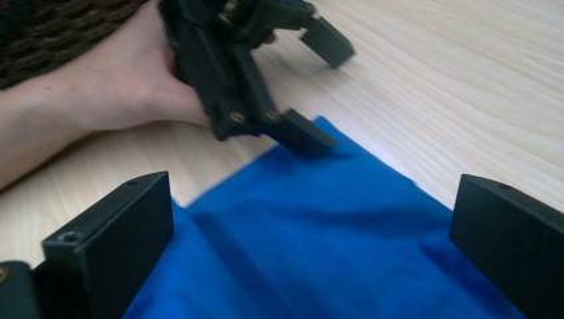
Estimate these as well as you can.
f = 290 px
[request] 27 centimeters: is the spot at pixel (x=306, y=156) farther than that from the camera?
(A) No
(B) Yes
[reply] A
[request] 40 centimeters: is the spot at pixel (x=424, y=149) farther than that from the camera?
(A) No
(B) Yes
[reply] A
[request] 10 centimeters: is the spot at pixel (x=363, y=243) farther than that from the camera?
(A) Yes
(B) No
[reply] A
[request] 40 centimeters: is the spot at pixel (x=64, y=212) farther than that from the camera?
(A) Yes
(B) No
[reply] B
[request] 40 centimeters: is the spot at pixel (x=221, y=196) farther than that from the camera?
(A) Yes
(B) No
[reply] B
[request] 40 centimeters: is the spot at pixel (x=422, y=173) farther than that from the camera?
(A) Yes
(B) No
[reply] B
